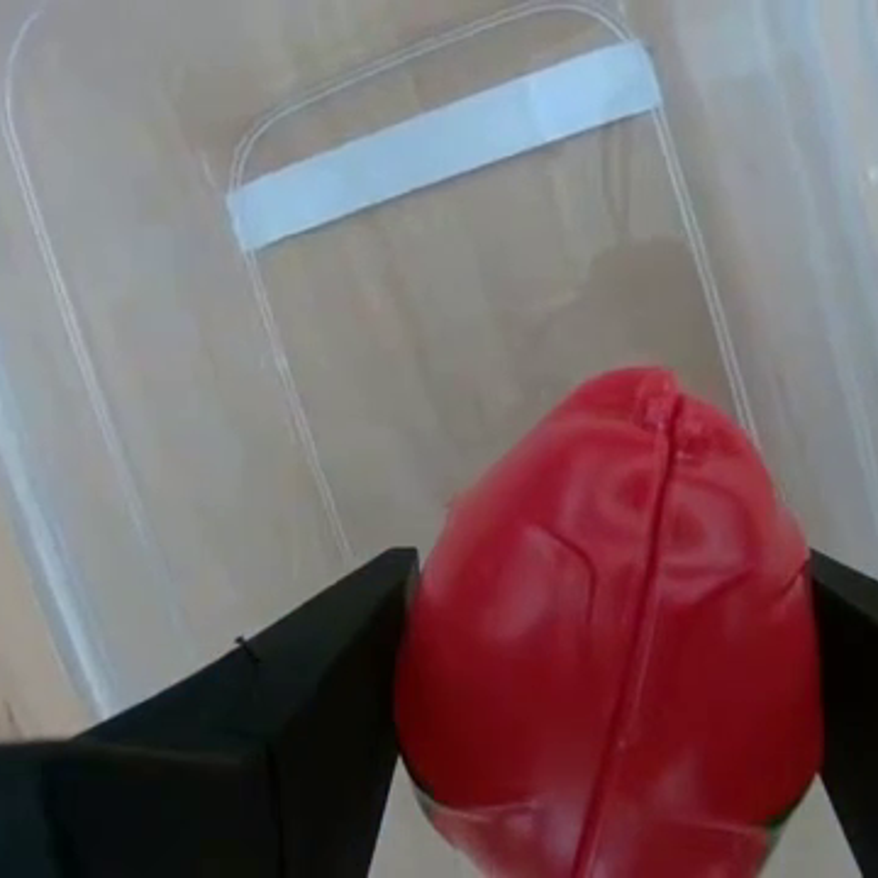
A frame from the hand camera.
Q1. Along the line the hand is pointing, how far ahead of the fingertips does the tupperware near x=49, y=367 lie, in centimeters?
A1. 6.3

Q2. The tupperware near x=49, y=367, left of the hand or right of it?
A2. left

